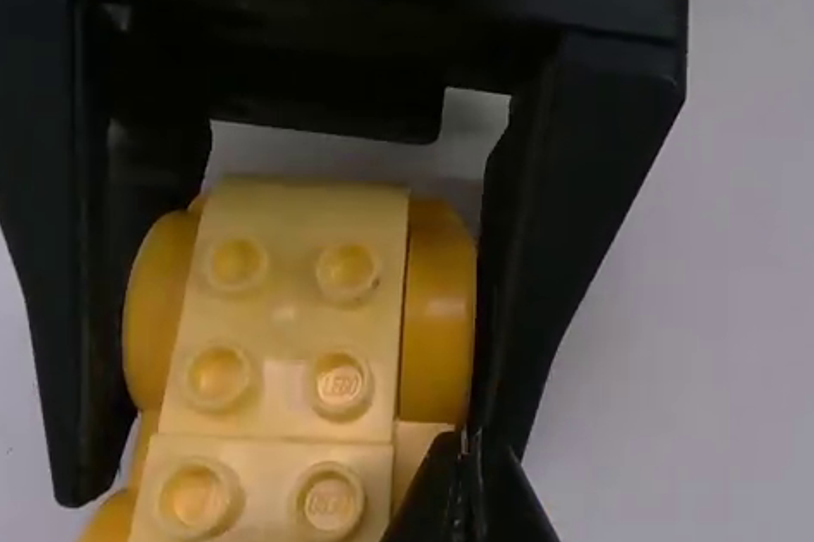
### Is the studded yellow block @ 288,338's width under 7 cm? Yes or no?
Yes

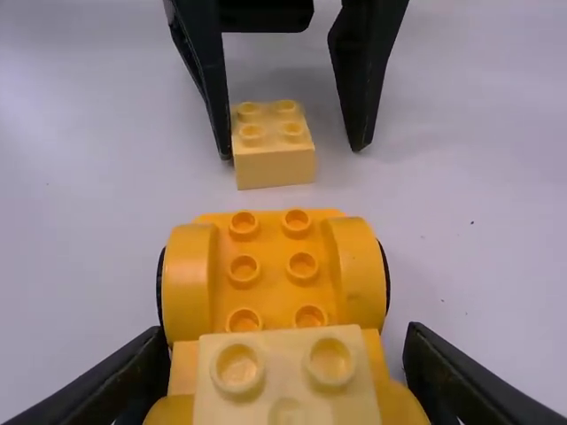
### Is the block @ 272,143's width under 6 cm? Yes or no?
Yes

